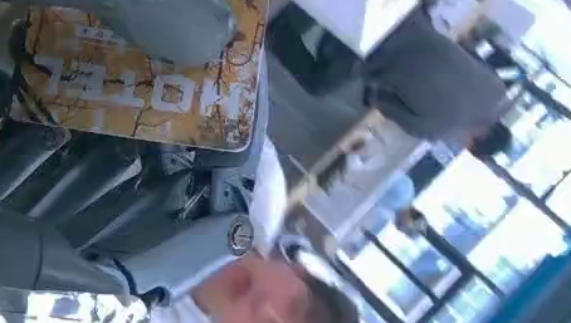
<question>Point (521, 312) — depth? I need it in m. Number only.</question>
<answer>3.99</answer>
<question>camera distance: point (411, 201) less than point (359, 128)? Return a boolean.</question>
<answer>False</answer>
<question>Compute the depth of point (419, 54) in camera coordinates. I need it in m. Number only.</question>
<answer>2.03</answer>
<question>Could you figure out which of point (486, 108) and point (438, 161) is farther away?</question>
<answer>point (438, 161)</answer>
